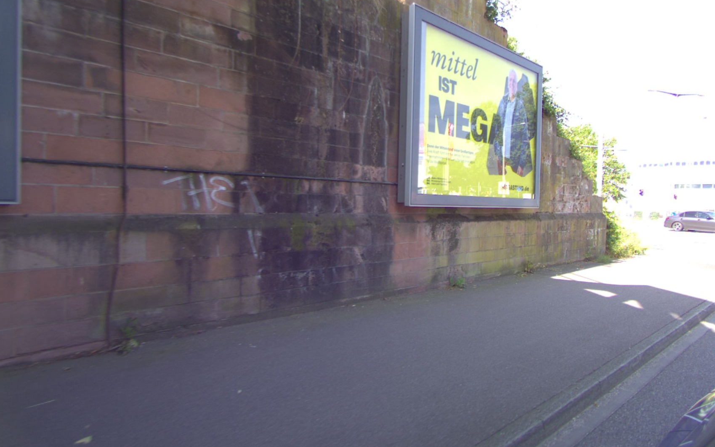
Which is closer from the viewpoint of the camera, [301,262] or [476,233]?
[301,262]

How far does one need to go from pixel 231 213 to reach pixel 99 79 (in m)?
1.70

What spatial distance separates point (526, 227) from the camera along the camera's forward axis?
28.4 ft

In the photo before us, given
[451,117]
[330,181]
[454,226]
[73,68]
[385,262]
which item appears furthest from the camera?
[454,226]

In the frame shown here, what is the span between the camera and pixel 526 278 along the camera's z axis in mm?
7896

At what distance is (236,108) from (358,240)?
2267 millimetres

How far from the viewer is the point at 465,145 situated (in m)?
6.88

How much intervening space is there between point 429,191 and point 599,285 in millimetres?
3666

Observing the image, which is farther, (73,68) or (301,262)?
(301,262)

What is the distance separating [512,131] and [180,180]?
6035 mm

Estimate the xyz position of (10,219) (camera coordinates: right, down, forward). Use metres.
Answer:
(-2.79, -0.03, 3.39)

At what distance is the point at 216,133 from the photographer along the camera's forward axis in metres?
4.45

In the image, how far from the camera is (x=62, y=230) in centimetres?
359

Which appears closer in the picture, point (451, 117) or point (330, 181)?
point (330, 181)

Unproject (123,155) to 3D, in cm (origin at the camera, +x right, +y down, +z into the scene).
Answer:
(-218, -61, 390)

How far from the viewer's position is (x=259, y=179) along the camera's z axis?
4.82 metres

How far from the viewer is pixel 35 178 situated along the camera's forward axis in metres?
3.51

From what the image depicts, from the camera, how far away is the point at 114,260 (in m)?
3.83

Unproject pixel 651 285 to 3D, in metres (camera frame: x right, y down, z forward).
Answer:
(5.35, 1.08, 7.58)

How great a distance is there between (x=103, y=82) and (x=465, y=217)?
5586 mm

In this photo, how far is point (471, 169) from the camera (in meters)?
7.03

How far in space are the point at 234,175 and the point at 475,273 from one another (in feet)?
15.5

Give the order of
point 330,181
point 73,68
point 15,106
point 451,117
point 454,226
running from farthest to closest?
point 454,226
point 451,117
point 330,181
point 73,68
point 15,106
